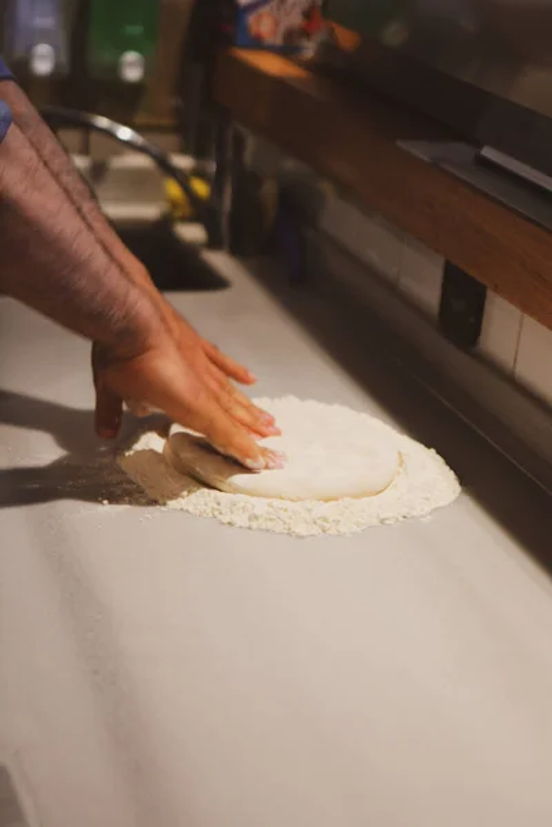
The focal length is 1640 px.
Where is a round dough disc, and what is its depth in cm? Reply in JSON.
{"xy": [309, 456], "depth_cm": 143.7}
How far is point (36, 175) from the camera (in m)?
1.318
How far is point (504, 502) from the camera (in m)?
1.425
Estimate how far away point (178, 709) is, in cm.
114.6
